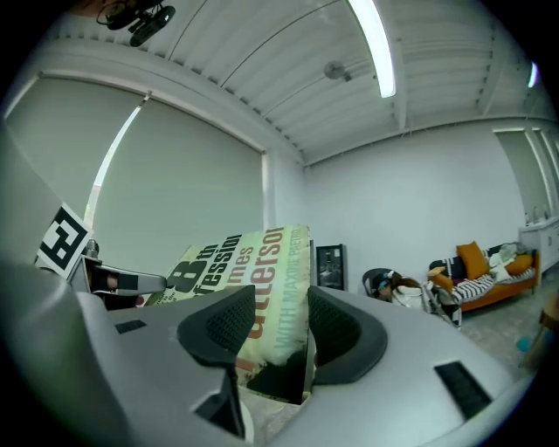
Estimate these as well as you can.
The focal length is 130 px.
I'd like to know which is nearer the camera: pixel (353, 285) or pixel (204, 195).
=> pixel (204, 195)
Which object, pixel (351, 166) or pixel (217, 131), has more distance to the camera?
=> pixel (351, 166)
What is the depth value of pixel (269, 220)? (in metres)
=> about 1.78 metres
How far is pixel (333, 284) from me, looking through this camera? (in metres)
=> about 1.68 metres
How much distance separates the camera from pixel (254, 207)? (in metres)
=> about 1.70 metres
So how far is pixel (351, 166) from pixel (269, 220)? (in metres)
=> about 1.83 metres
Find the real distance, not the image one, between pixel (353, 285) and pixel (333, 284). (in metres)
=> about 0.56 metres
